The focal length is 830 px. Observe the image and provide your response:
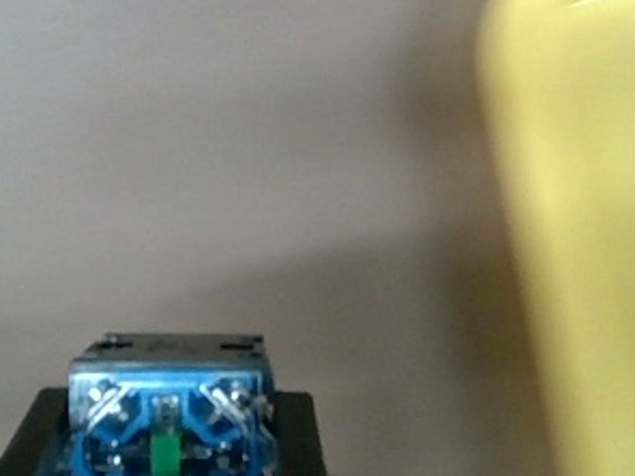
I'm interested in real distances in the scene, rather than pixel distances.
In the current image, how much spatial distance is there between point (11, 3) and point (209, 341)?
0.133 m

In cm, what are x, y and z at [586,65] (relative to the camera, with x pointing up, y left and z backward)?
(5.2, -7.9, -25.1)

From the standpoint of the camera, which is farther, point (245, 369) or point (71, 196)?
point (71, 196)

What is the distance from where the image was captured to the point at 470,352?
0.268 m

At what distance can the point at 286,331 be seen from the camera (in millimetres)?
262

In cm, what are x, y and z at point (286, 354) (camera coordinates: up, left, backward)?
(-3.6, 1.0, -26.3)

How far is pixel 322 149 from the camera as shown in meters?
0.250

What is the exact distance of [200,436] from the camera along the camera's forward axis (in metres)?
0.146

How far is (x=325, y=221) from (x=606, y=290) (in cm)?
8.6

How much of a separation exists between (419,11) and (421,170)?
47mm

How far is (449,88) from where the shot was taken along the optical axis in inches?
9.83

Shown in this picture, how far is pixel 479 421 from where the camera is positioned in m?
0.273

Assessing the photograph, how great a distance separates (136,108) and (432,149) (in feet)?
0.295

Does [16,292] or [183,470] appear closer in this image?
[183,470]

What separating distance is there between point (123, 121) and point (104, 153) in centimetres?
1.1

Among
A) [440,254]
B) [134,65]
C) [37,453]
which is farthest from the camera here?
[440,254]

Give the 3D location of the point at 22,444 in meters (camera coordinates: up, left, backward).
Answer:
(-0.034, 0.049, -0.137)

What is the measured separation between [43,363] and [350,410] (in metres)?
0.096

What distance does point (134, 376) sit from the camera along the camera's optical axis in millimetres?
144

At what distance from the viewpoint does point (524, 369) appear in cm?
27.1

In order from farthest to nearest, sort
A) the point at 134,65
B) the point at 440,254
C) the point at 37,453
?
the point at 440,254
the point at 134,65
the point at 37,453

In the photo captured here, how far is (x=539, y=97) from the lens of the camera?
229 millimetres

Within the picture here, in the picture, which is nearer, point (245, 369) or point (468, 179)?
point (245, 369)
